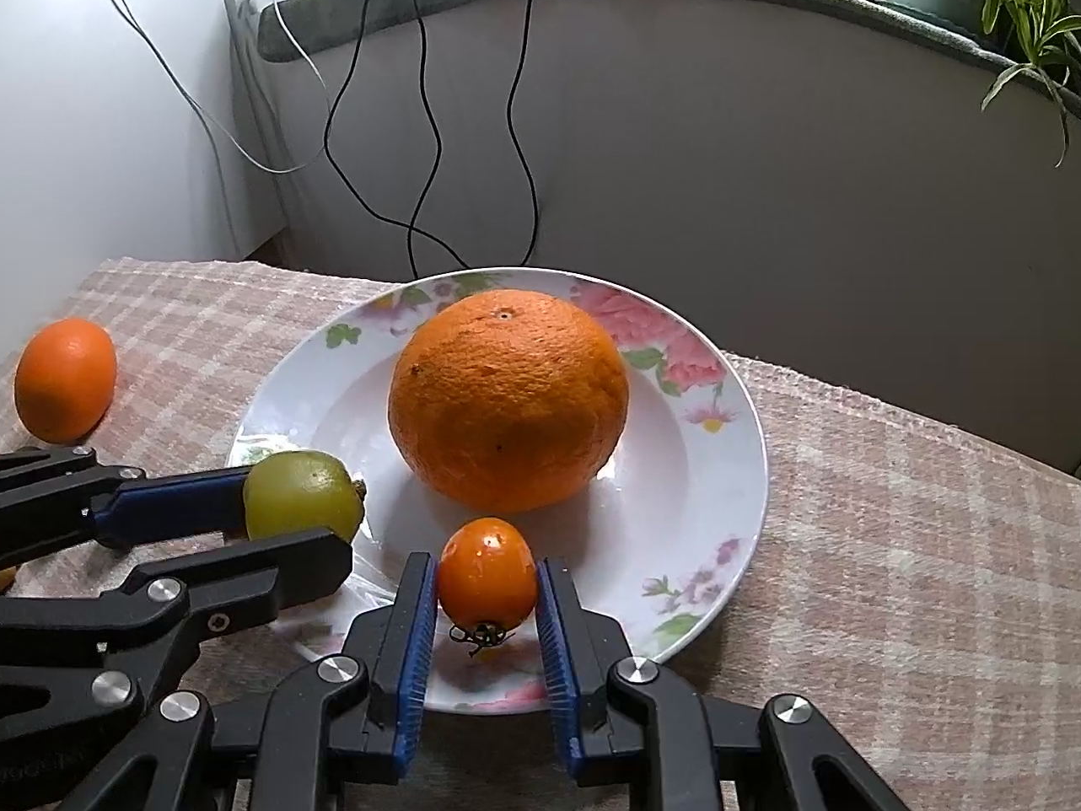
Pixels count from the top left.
Project the centers of the green round fruit at (292, 491) and the small orange tomato at (484, 578) onto the image's horizontal axis. Which end of the resulting interval, right or left, comes from the green round fruit at (292, 491)? left
Suppose the green round fruit at (292, 491) stays put and the large orange at (508, 396) is blown toward it. Would the large orange at (508, 396) drift to the right in the photo? no
